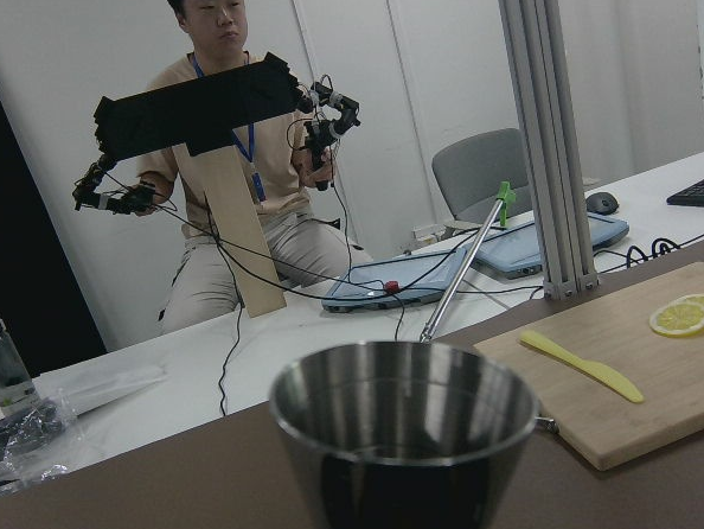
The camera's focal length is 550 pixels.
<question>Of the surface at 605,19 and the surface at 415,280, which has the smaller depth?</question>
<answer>The surface at 415,280 is closer to the camera.</answer>
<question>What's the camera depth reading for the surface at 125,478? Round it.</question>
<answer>0.6 m.</answer>
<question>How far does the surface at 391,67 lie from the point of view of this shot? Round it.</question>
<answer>Close to 2.6 m.</answer>
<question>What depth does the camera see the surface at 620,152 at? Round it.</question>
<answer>It's 2.6 m away.</answer>
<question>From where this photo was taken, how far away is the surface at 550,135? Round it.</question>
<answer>Looks like 0.7 m.</answer>
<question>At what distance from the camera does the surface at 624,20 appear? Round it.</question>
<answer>The camera is 2.4 m from the surface at 624,20.</answer>
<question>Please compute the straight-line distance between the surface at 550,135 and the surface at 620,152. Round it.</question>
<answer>Estimated: 2.2 m.</answer>
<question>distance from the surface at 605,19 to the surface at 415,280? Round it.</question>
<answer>approx 2.0 m</answer>
